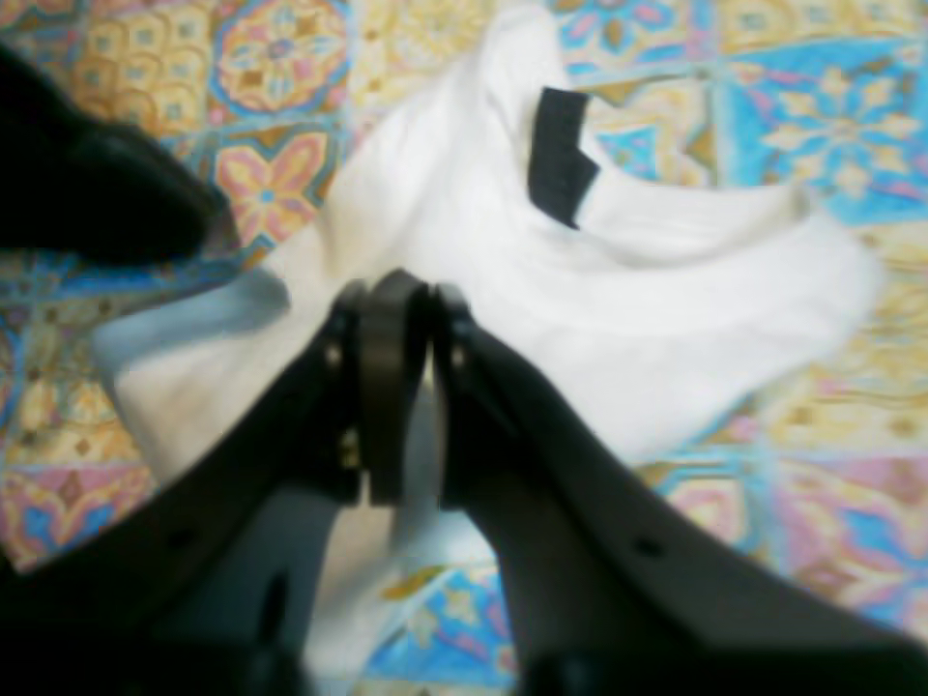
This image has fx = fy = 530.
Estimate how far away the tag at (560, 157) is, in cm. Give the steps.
Actual span ≈ 2.9 cm
Opposite edges: (531, 154), (595, 162)
Span in the image = sqrt((595 - 531)^2 + (162 - 154)^2) = 64 px
Depth = focal length * actual span / span in the image = 530 * 2.9 / 64 = 24.0 cm
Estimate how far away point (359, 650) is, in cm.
21.9
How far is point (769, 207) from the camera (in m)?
0.222
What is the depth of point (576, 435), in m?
0.075
